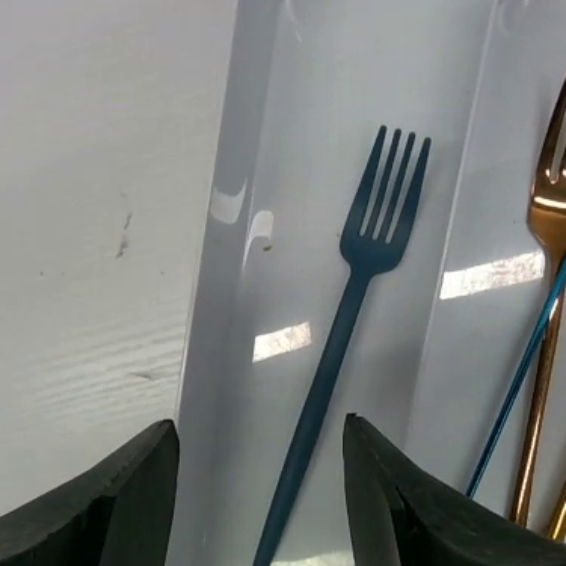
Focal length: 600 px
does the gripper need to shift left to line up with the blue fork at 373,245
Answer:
No.
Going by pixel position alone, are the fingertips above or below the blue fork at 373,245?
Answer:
Below.
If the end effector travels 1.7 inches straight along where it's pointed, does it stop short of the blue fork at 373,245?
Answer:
Yes.
